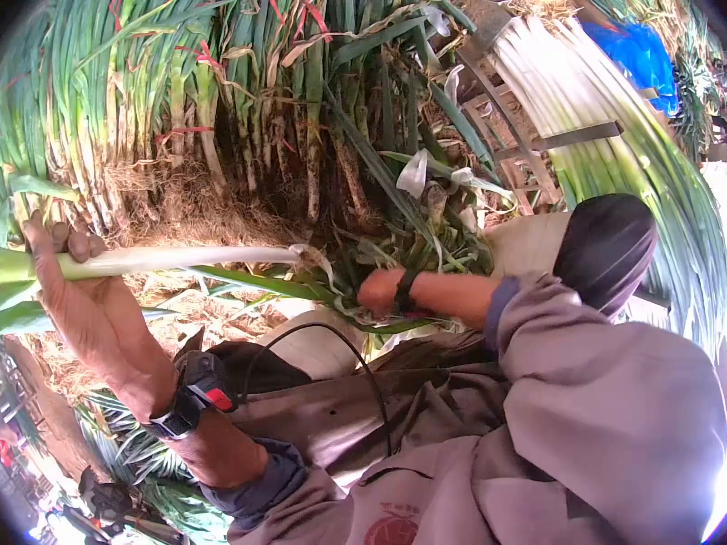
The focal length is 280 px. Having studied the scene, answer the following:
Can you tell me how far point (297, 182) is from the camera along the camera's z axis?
1.854ft

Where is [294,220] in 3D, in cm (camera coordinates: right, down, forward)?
(-15.0, -11.2, 58.7)

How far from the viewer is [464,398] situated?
32.8 centimetres

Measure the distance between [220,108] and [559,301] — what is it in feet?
2.388

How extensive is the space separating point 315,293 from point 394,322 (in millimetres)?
182

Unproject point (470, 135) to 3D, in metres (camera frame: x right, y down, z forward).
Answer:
(0.289, -0.373, 0.654)

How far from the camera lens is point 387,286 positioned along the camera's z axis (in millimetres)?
467

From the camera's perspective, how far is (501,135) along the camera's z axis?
0.667 m

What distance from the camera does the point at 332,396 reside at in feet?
1.047

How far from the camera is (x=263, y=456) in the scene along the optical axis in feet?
0.843

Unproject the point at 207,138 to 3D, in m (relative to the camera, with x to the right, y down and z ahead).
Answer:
(-0.311, -0.265, 0.445)

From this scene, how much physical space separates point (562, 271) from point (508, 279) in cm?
13.0

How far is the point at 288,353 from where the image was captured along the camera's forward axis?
40.6 cm

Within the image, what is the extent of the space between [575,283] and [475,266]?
0.233 m

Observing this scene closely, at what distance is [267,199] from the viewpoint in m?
0.563

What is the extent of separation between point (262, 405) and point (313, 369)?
0.125 metres

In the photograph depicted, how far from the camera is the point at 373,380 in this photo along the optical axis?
13.49 inches
